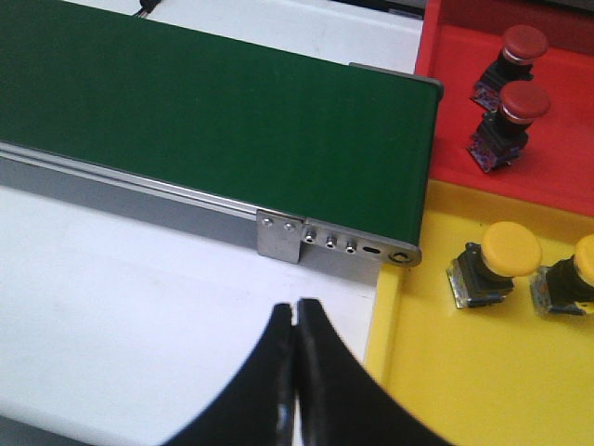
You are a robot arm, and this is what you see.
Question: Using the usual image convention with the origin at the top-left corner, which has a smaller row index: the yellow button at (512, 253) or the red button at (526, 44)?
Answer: the red button

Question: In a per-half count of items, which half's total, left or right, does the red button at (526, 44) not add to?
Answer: left

